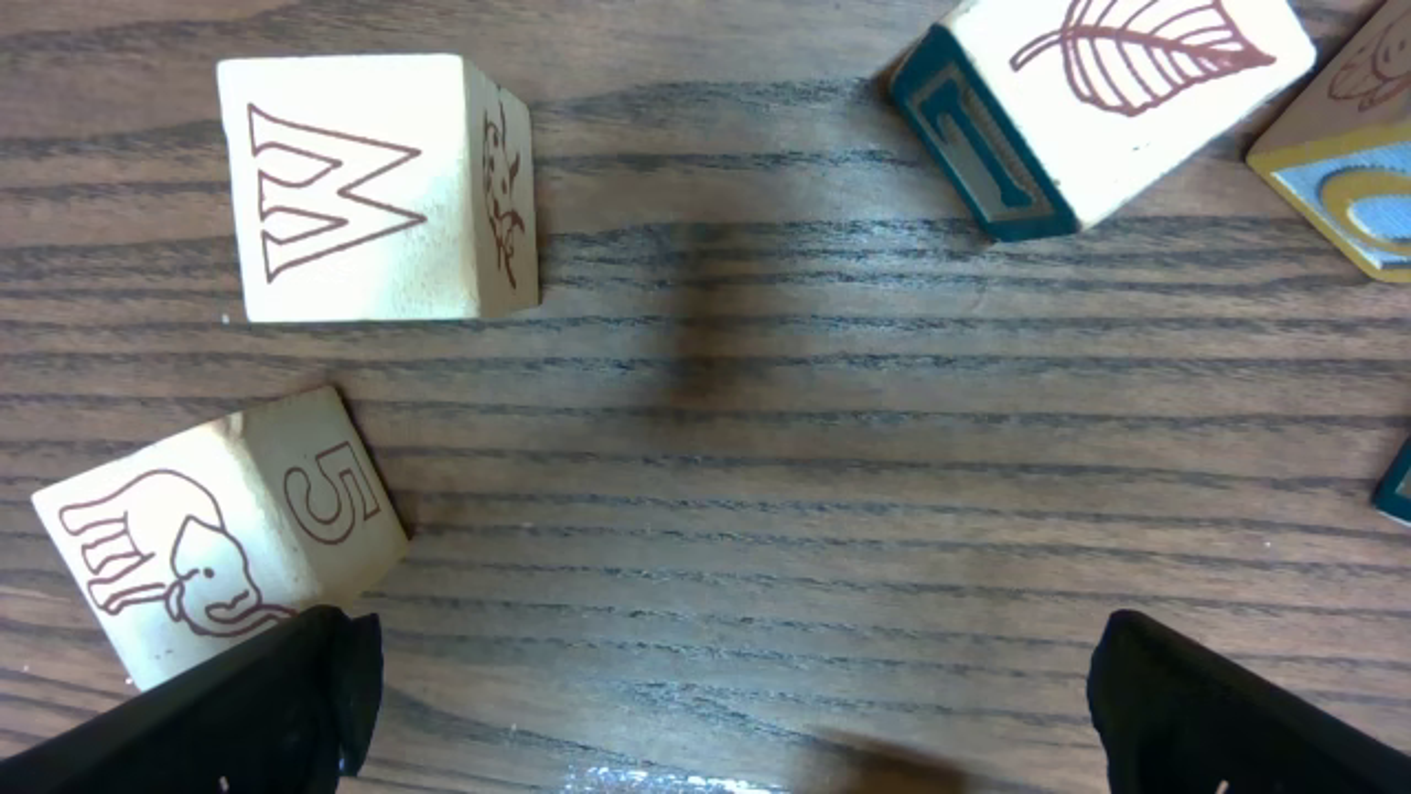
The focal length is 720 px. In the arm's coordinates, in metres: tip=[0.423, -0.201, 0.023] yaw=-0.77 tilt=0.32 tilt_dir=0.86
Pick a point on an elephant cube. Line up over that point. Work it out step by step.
Elephant cube: at (210, 554)
Spot straight below the gripper: (706, 574)
Offset right in the picture ~ -0.064 m
Offset up in the picture ~ 0.013 m
Picture right, in the arm's axes = (cos(yaw), sin(yaw)) = (cos(-0.77), sin(-0.77)) = (0.718, -0.696)
Picture up, in the arm's axes = (-sin(yaw), cos(yaw)) = (0.696, 0.718)
Move = offset right * picture right + offset up * picture up = -0.064 * (0.718, -0.696) + 0.013 * (0.696, 0.718) = (-0.037, 0.054) m
New position = tip + move = (0.423, -0.201) + (-0.037, 0.054) = (0.386, -0.147) m
Distance to move = sqrt((-0.037)**2 + 0.054**2) = 0.065 m
Lined up before moving (within 0.02 m)? 0.065 >= 0.02, so no
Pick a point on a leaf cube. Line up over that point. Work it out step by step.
Leaf cube: at (1083, 100)
Spot straight below the gripper: (706, 574)
Offset right in the picture ~ 0.041 m
Offset up in the picture ~ 0.068 m
Picture right, in the arm's axes = (cos(yaw), sin(yaw)) = (cos(-0.77), sin(-0.77)) = (0.718, -0.696)
Picture up, in the arm's axes = (-sin(yaw), cos(yaw)) = (0.696, 0.718)
Move = offset right * picture right + offset up * picture up = 0.041 * (0.718, -0.696) + 0.068 * (0.696, 0.718) = (0.077, 0.020) m
New position = tip + move = (0.423, -0.201) + (0.077, 0.020) = (0.500, -0.181) m
Distance to move = sqrt(0.077**2 + 0.020**2) = 0.080 m
Lined up before moving (within 0.02 m)? 0.080 >= 0.02, so no
